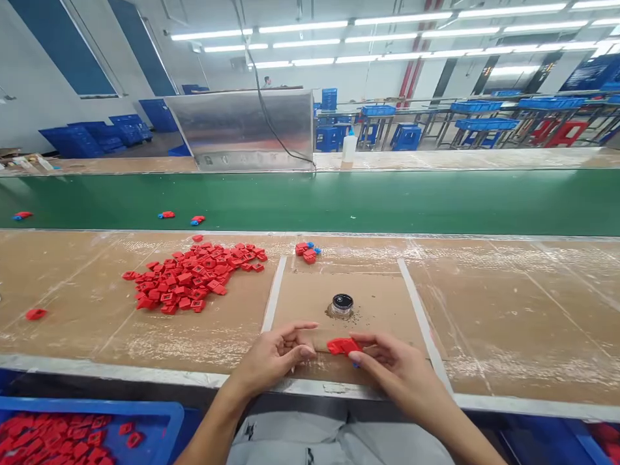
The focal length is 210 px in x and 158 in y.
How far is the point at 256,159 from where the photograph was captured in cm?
101.4

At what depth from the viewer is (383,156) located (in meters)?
1.27

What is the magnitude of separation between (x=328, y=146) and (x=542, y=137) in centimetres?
402.7

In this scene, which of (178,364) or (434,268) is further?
(434,268)

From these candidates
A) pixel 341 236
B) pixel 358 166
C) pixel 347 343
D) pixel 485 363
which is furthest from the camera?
pixel 358 166

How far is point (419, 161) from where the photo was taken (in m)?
1.13

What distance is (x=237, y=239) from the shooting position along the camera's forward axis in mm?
568

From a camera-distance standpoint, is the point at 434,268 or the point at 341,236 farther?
the point at 341,236

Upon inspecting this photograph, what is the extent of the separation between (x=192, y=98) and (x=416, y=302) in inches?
47.00

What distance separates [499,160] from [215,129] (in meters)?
1.41

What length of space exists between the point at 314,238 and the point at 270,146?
27.43 inches

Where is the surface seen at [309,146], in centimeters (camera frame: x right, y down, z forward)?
(-0.8, -51.4, 96.1)

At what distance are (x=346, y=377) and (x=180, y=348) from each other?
10.60 inches

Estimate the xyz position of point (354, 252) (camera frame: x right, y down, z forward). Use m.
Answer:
(0.105, 0.066, 0.515)

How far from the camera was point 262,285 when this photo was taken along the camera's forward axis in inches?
16.97

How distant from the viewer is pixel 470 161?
3.690 ft

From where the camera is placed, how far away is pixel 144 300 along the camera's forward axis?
1.211 ft

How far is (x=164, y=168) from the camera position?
3.832 feet

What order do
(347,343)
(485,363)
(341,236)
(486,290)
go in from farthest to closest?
1. (341,236)
2. (486,290)
3. (485,363)
4. (347,343)

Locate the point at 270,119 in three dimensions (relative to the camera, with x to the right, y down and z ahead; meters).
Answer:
(-0.165, -0.618, 0.867)

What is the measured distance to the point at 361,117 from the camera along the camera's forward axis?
337.0 cm

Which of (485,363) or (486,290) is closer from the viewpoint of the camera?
(485,363)

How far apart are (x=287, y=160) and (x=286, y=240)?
66.7 centimetres
